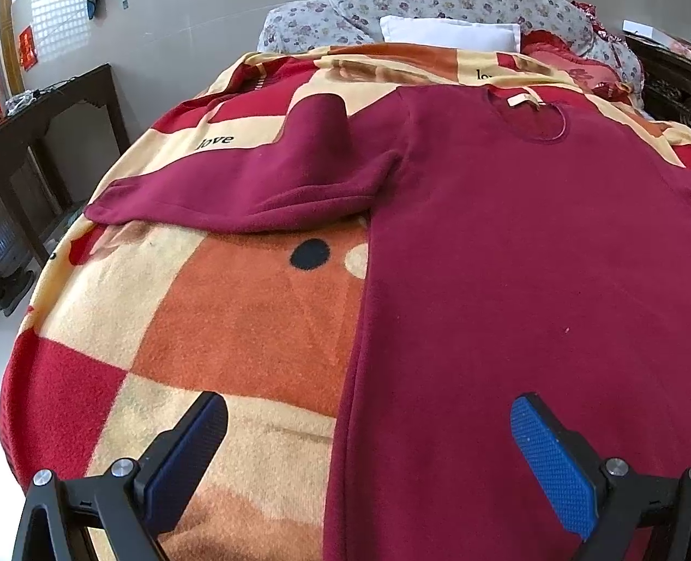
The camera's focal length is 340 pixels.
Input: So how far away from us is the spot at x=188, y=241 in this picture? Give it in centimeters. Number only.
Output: 24.6
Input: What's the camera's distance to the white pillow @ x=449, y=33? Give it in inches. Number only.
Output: 28.6
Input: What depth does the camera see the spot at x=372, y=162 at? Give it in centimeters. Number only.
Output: 27.9
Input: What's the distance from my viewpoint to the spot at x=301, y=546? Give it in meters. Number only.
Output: 0.111
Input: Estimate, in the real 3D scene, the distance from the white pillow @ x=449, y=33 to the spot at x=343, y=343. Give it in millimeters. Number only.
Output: 957
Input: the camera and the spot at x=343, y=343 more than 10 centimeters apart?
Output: Yes
